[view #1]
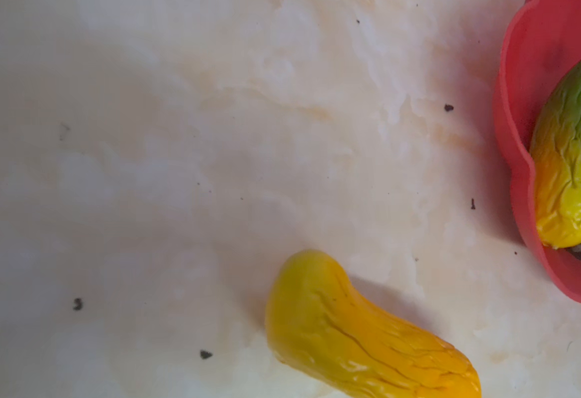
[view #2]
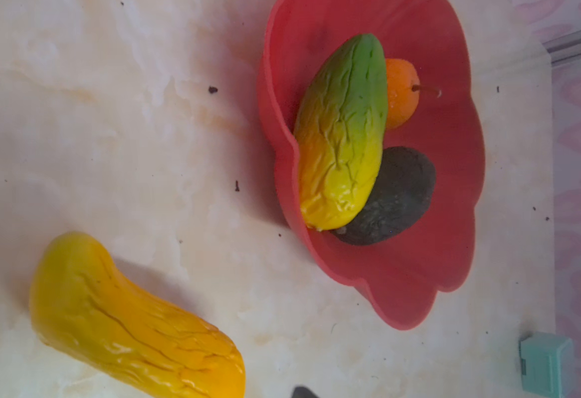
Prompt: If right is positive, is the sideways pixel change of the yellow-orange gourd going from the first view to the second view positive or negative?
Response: negative

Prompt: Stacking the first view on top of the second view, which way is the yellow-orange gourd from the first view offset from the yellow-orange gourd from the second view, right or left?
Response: right

